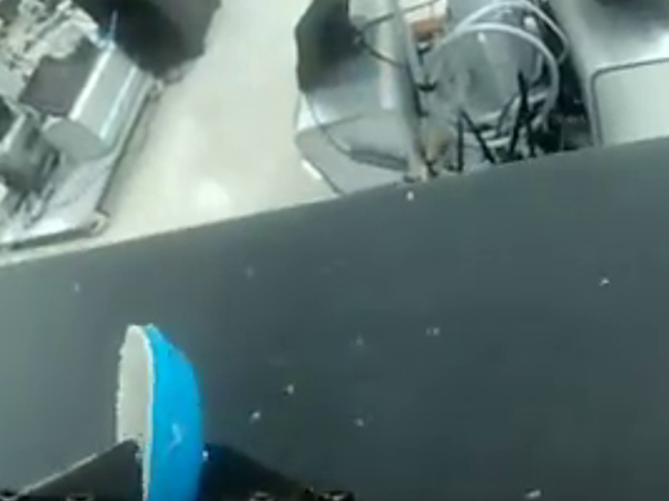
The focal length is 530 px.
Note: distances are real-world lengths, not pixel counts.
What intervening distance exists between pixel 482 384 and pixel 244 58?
188.8 centimetres

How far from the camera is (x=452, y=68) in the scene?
0.93m

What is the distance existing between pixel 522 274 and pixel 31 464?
0.925ft

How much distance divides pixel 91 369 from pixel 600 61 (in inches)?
33.62

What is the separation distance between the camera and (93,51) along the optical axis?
184.5cm

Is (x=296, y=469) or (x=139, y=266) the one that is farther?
(x=139, y=266)

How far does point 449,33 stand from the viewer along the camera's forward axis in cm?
83.0

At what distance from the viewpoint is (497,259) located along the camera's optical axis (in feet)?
0.69

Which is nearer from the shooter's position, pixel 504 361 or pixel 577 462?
pixel 577 462

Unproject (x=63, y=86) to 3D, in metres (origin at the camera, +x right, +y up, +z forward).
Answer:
(-0.962, 0.623, 1.698)

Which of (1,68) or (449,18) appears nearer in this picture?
(449,18)

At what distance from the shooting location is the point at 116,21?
186.3 centimetres

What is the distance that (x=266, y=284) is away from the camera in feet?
0.84

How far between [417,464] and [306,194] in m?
1.20

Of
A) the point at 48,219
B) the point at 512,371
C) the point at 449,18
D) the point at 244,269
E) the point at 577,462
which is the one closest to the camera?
the point at 577,462

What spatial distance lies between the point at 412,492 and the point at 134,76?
208.4cm

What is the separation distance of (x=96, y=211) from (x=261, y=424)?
168.7 centimetres

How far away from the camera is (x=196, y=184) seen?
1.60 meters

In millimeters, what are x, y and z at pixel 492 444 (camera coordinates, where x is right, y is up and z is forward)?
(59, -65, 173)

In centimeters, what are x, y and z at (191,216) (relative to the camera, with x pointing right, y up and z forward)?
(-42.0, 10.1, 152.7)

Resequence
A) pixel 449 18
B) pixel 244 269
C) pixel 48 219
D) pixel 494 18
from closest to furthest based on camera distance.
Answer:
pixel 244 269 < pixel 494 18 < pixel 449 18 < pixel 48 219

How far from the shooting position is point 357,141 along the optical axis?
3.275ft

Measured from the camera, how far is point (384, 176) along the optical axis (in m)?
1.06
